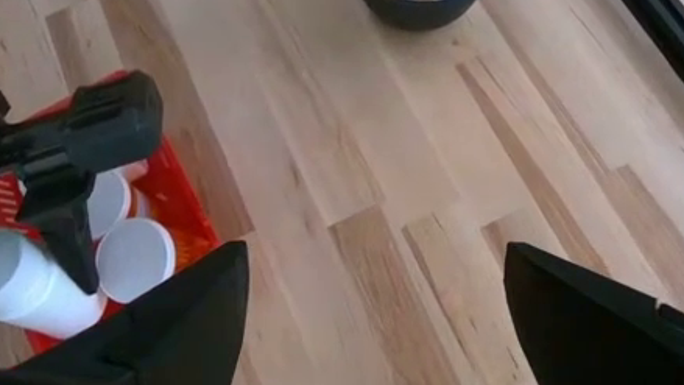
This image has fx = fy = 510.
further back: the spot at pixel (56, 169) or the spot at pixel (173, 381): the spot at pixel (56, 169)
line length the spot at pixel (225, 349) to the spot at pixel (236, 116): 290 millimetres
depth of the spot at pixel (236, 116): 363 millimetres
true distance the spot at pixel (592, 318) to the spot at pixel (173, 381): 61 millimetres
